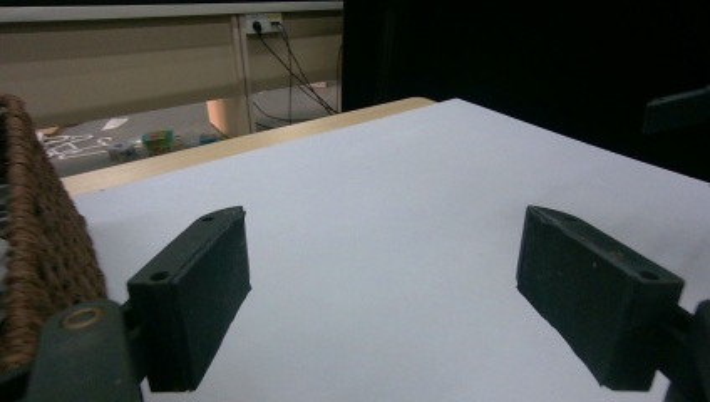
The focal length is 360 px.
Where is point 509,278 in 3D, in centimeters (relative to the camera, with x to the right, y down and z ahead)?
(13.1, 6.6, 30.2)

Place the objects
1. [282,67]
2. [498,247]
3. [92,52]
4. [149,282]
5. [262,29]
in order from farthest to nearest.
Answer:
[282,67], [262,29], [92,52], [498,247], [149,282]

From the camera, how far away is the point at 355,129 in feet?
1.80

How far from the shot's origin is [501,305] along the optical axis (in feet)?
0.91

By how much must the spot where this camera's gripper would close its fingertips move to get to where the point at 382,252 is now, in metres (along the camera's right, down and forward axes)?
(0.015, 0.040, 0.211)

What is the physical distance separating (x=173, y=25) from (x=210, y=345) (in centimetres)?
162.5

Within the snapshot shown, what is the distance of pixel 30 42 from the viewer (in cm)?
118.1

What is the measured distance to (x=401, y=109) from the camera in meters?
0.69

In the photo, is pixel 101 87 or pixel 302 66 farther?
pixel 302 66

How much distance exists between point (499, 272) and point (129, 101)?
5.159 ft

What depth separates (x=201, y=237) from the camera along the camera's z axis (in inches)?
3.18

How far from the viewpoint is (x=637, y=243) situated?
1.138 feet

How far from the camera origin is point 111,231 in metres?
0.33

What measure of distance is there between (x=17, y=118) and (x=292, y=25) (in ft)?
5.14

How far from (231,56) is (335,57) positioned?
0.51 m

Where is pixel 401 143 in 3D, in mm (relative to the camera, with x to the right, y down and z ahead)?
(68, -81, 517)

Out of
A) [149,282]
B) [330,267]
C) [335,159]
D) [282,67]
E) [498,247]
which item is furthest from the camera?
[282,67]

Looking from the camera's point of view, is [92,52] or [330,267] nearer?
[330,267]

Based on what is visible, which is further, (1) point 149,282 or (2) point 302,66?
(2) point 302,66

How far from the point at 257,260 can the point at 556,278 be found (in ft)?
0.85

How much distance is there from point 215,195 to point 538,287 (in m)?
0.35

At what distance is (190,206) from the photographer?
36.7cm

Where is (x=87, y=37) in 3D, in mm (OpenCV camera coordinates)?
(-928, -568, 1255)

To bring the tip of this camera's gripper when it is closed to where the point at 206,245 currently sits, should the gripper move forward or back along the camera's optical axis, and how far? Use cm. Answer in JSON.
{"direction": "back", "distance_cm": 3.5}

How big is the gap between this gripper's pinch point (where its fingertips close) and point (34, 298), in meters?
0.12

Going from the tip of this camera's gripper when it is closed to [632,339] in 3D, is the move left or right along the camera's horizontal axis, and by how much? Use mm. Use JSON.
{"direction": "right", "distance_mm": 42}

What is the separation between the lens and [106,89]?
136.0 centimetres
